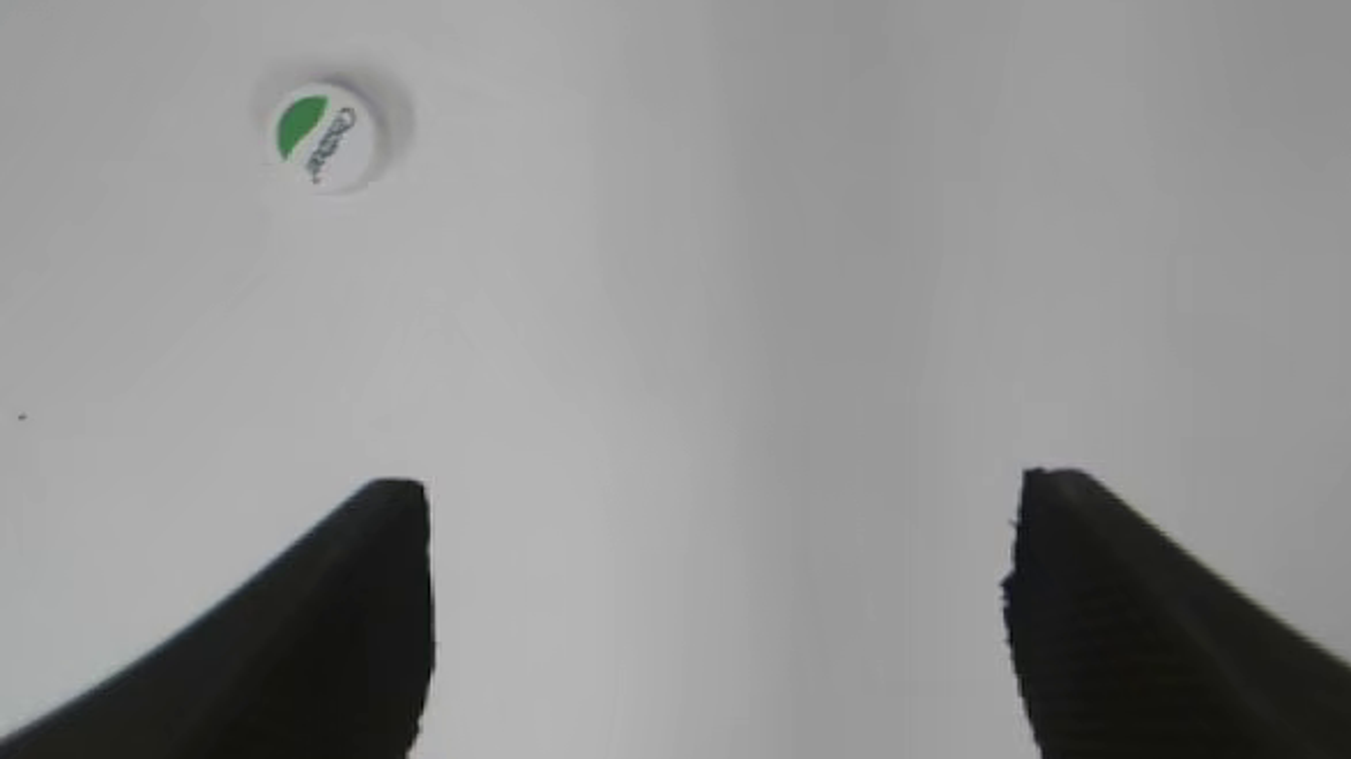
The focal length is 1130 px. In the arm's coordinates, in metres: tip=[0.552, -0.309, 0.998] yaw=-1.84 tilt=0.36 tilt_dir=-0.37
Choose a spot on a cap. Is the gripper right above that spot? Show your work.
Cap: pixel (330, 136)
Spot straight below the gripper: (690, 366)
Error right in the picture: about -0.099 m
Error up in the picture: about 0.064 m
Picture right, in the arm's axes = (cos(yaw), sin(yaw)) = (cos(-1.84), sin(-1.84)) = (-0.266, -0.964)
Picture up, in the arm's axes = (-sin(yaw), cos(yaw)) = (0.964, -0.266)
Move = error right * picture right + error up * picture up = -0.099 * (-0.266, -0.964) + 0.064 * (0.964, -0.266) = (0.088, 0.078) m
Goal = tip + move = (0.552, -0.309) + (0.088, 0.078) = (0.640, -0.231) m
Distance to move = sqrt(0.088^2 + 0.078^2) = 0.118 m
Lined up (within 0.02 m)? 0.118 >= 0.02, so no
